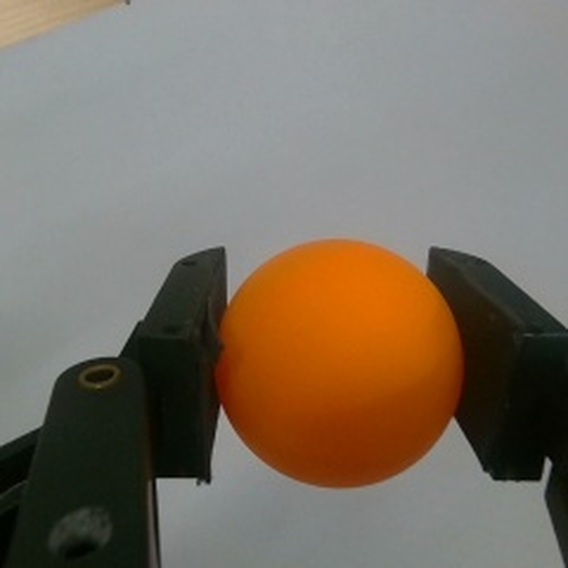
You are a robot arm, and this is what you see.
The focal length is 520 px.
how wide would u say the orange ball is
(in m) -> About 0.043m.
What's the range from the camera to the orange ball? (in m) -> About 0.080m.
